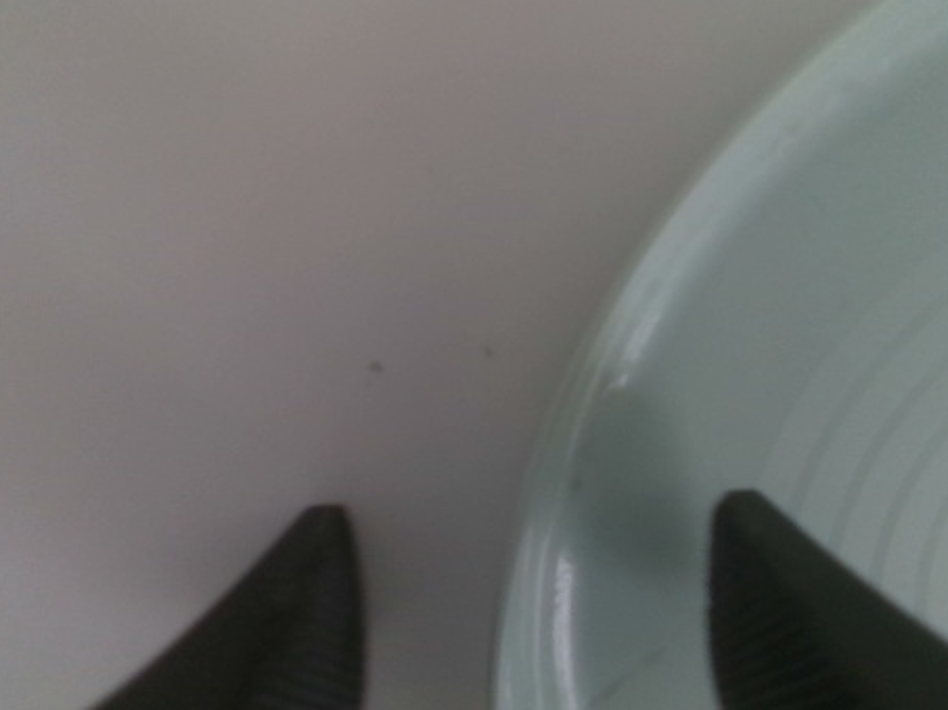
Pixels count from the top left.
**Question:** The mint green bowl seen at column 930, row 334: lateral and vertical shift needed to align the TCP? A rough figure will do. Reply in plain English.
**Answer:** I'd say 5 cm right and 3 cm up.

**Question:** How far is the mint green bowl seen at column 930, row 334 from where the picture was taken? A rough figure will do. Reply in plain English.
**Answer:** It's roughly 13 cm from the lens.

